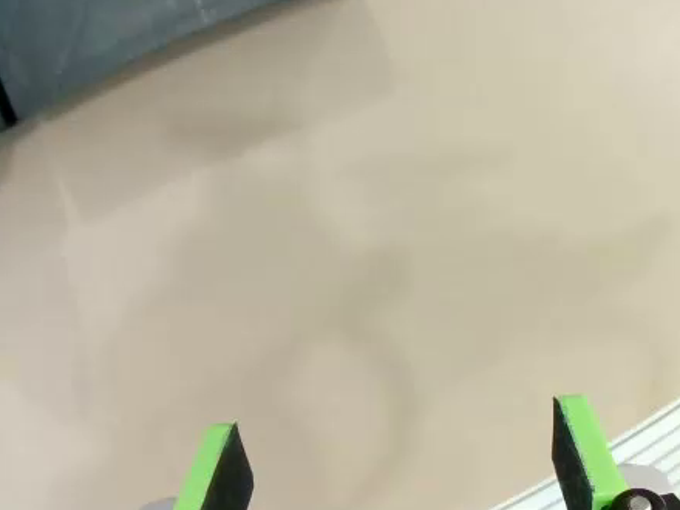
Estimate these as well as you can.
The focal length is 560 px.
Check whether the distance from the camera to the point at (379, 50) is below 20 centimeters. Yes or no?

no

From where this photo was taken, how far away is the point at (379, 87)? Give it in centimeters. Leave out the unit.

34.7

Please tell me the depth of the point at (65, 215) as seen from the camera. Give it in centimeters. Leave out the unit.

32.7

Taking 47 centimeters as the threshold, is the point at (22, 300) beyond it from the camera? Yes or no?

no

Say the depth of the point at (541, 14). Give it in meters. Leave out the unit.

0.356

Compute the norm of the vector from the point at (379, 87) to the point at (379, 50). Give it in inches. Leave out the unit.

1.0

